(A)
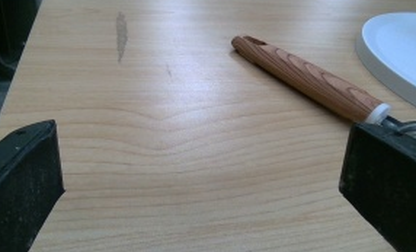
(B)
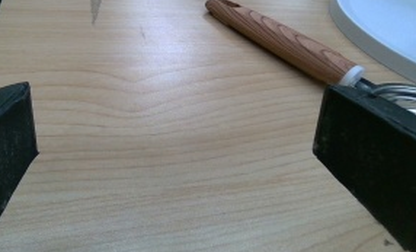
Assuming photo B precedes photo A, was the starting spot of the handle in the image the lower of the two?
no
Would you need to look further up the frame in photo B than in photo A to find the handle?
yes
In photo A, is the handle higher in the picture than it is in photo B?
no
